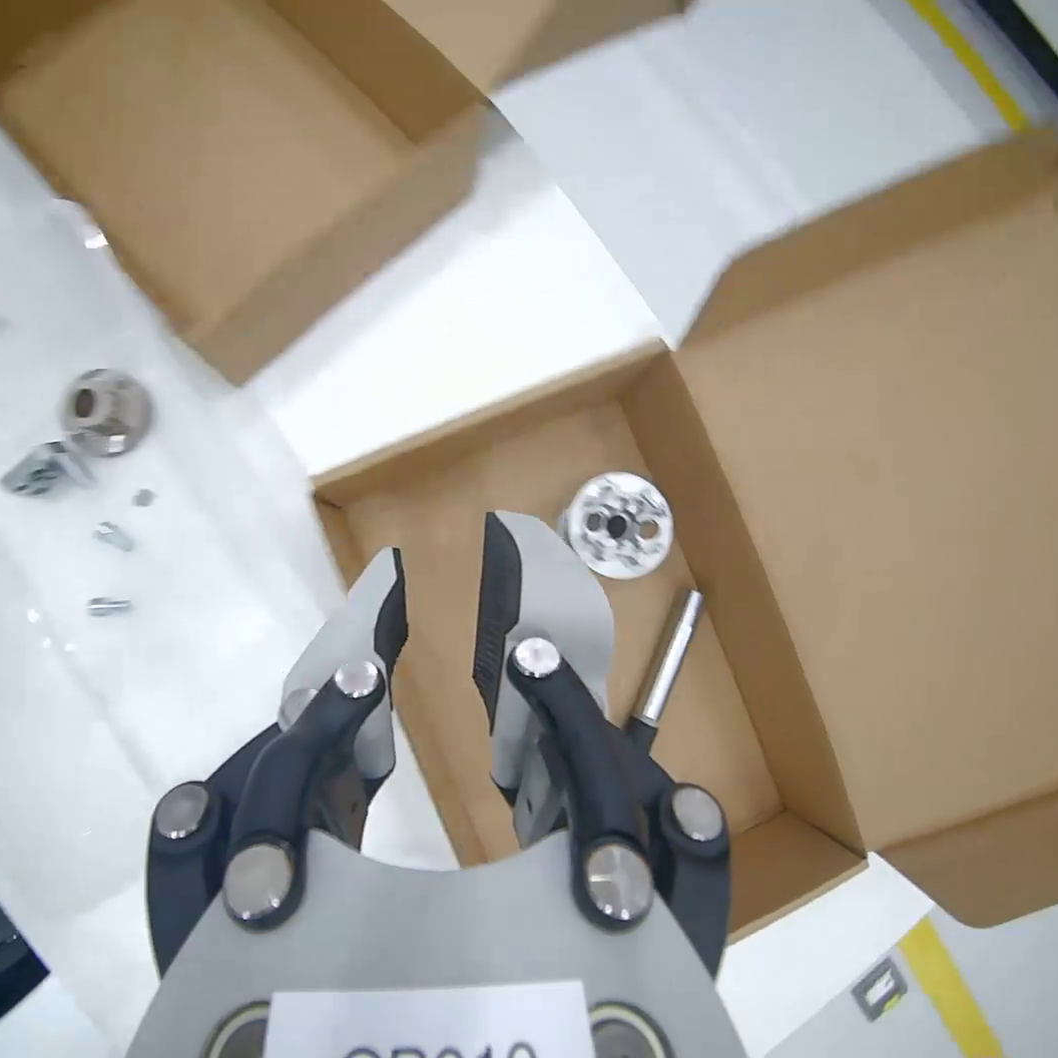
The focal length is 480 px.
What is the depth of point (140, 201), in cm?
30.9
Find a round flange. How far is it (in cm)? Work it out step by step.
Pixel: (616, 523)
Endpoints: (582, 486), (660, 564)
Apparent size = sqrt((660 - 582)**2 + (564 - 486)**2) = 110 px
Actual size ~ 6.1 cm
Distance from the camera = focal length * actual size / apparent size = 480 * 6.1 / 110 = 26.6 cm
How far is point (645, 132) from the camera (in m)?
0.789
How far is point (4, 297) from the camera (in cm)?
24.1
